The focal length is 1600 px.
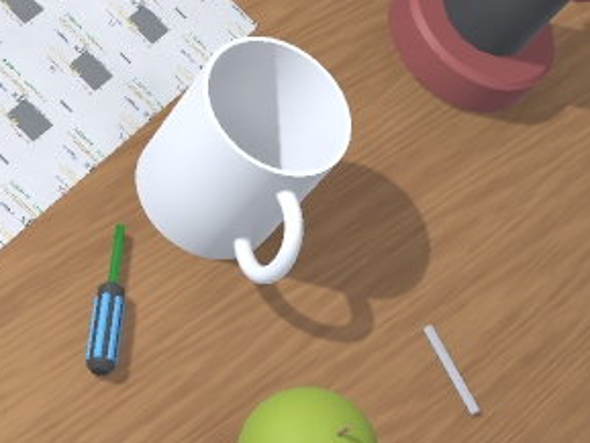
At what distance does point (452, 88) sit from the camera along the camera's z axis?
1052mm

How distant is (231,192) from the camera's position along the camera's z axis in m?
0.86

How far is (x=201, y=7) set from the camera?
3.310 feet

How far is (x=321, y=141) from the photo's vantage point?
0.91 meters

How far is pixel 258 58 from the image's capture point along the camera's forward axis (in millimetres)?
898

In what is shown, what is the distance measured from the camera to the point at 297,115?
36.29 inches

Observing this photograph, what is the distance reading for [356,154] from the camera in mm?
1008

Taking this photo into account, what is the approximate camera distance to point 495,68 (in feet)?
3.45
